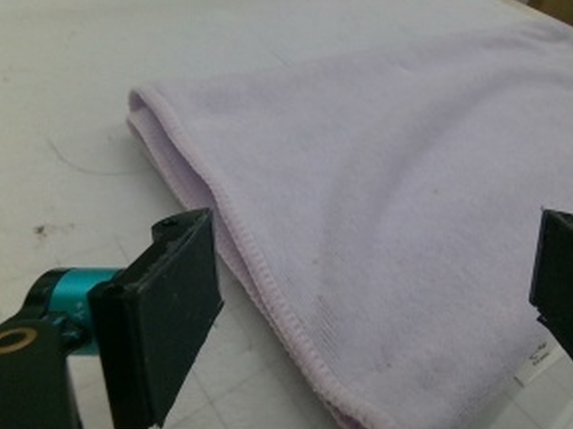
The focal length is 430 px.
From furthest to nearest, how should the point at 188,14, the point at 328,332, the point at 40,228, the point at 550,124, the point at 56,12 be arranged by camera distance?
1. the point at 188,14
2. the point at 56,12
3. the point at 550,124
4. the point at 40,228
5. the point at 328,332

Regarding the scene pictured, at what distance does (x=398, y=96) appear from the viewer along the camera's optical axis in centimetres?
25.3

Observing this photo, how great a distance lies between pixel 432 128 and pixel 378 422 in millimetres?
176

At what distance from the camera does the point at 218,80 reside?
0.735 ft

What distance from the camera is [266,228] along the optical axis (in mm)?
167

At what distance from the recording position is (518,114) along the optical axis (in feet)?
0.861

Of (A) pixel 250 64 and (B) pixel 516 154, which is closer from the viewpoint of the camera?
(B) pixel 516 154

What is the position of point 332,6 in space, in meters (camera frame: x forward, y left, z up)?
(0.368, -0.040, 0.178)

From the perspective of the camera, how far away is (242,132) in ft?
0.674

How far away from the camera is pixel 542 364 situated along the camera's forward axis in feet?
0.479

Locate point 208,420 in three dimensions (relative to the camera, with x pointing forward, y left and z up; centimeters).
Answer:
(12.5, 2.2, -5.8)

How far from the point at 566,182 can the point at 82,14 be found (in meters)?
0.313

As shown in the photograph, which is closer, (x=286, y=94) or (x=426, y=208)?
(x=426, y=208)

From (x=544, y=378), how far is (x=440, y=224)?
7.1cm

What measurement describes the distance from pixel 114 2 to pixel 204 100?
161 mm

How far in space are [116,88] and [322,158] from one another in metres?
0.118

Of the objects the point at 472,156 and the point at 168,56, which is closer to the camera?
the point at 472,156

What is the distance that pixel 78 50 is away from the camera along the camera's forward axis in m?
0.263

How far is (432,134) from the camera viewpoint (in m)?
0.230

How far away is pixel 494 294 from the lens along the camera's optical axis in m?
0.162

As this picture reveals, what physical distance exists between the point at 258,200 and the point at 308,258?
1.28 inches

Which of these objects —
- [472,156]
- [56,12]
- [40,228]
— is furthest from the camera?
[56,12]

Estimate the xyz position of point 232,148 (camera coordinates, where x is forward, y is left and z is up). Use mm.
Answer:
(196, 23, 29)
